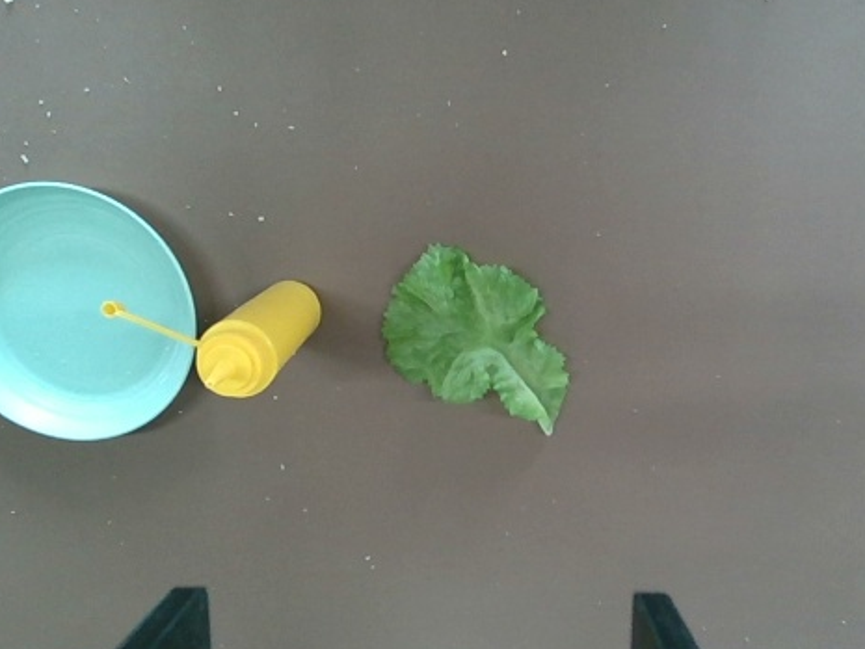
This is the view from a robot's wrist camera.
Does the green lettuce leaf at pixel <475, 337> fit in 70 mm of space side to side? nope
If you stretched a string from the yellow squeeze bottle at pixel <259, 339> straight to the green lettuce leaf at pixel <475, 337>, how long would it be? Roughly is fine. 184 mm
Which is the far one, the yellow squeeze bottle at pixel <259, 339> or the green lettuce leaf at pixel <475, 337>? the green lettuce leaf
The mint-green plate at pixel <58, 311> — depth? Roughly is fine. 559 mm
